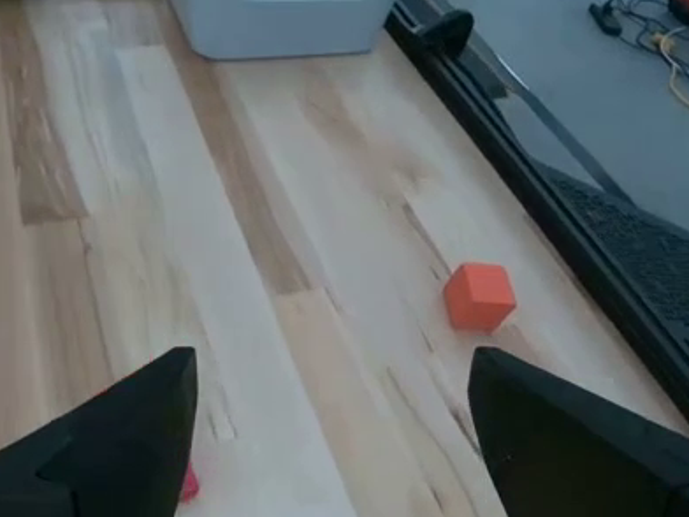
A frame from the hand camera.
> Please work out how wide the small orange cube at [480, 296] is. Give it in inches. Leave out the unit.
1.7
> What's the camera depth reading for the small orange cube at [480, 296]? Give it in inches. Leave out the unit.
13.4
